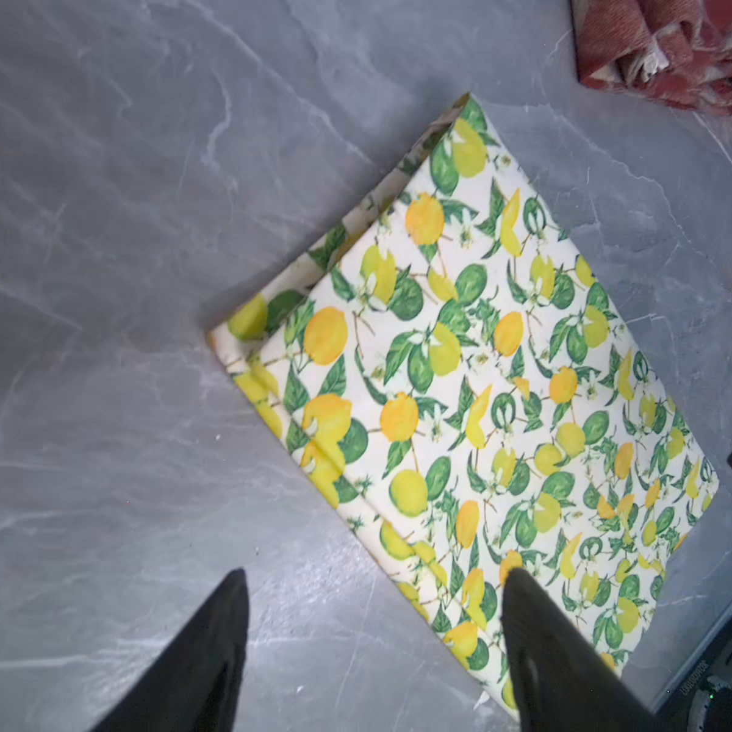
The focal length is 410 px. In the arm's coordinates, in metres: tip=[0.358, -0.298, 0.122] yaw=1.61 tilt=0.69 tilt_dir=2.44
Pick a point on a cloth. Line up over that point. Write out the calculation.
Cloth: pixel (437, 362)
Spot straight below the gripper: (259, 482)
Gap right in the picture: about 0.086 m
Gap up in the picture: about 0.052 m
Picture right, in the arm's axes = (cos(yaw), sin(yaw)) = (cos(1.61), sin(1.61)) = (-0.039, 0.999)
Picture up, in the arm's axes = (-sin(yaw), cos(yaw)) = (-0.999, -0.039)
Move = gap right * picture right + gap up * picture up = 0.086 * (-0.039, 0.999) + 0.052 * (-0.999, -0.039) = (-0.055, 0.084) m
Target = tip + move = (0.358, -0.298) + (-0.055, 0.084) = (0.303, -0.214) m
Distance to move = sqrt((-0.055)^2 + 0.084^2) = 0.100 m
Lined up to begin with (within 0.02 m)? 0.100 >= 0.02, so no
